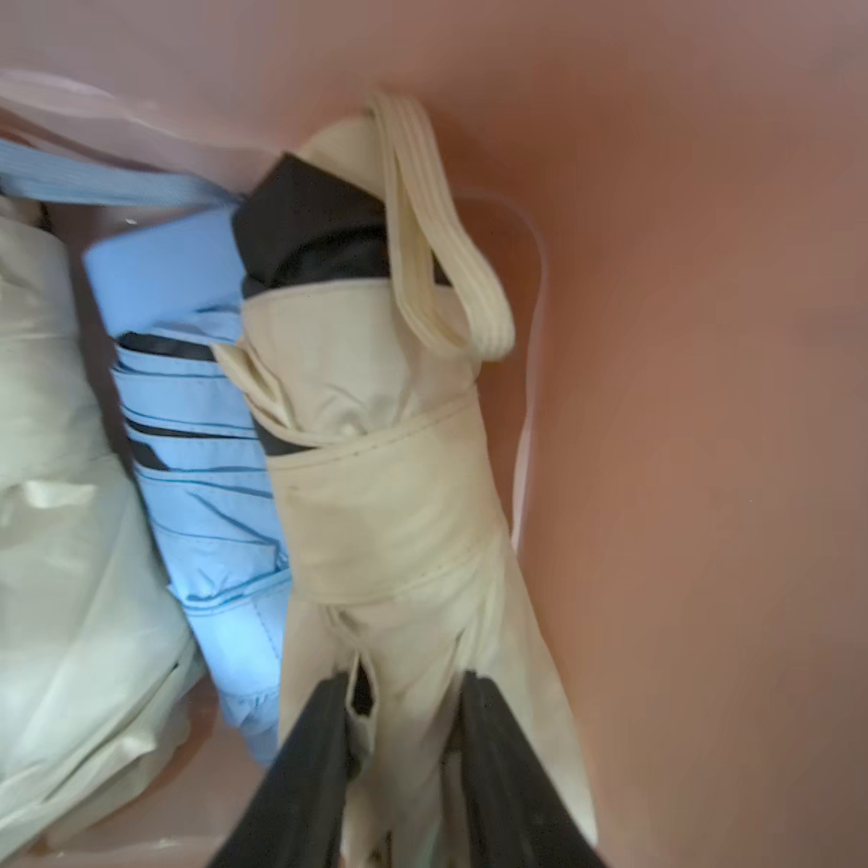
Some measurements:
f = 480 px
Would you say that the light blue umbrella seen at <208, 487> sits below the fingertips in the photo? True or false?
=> False.
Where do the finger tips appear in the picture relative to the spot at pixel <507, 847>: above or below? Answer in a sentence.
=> The finger tips appear above the spot at pixel <507, 847> in the picture.
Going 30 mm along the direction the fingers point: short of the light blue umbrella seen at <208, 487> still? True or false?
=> True.
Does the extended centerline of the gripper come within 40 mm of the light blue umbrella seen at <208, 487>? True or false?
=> False.
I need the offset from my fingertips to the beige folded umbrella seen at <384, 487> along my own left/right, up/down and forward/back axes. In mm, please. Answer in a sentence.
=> I can touch the beige folded umbrella seen at <384, 487> with my fingertips by moving 6 mm left, 39 mm up and 13 mm forward.
